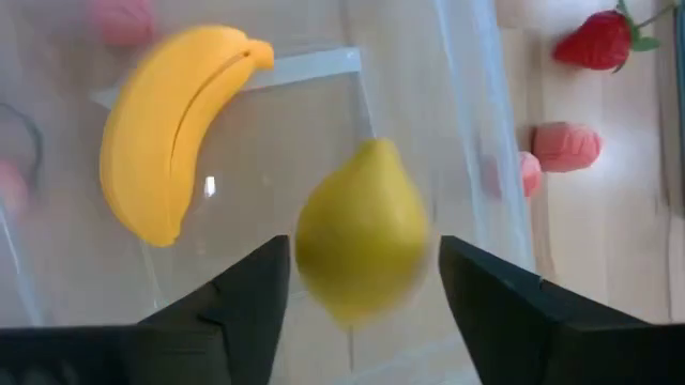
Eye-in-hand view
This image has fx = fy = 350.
### Reading the scene right to left like a line of text, which comes first, the lemon seen at (362, 241) or the tupperware seen at (470, 139)?
The tupperware

### Calling sorted(objects, key=lambda o: o.y) on pixel coordinates with y pointing down, which is first, the tupperware seen at (470, 139) or the lemon seen at (362, 241)?
The tupperware

### Using a depth slice that isolates whichever of the tupperware seen at (470, 139) and the lemon seen at (362, 241) is nearer, would the slice contain the lemon seen at (362, 241)?
Yes

### If the tupperware seen at (470, 139) and the lemon seen at (362, 241) were towed in a line straight toward the camera, would the lemon seen at (362, 241) be in front?
Yes

### If you push the tupperware seen at (470, 139) sideways from its left side, as seen from the camera, does it move away from the gripper or toward the gripper?
Away from the gripper

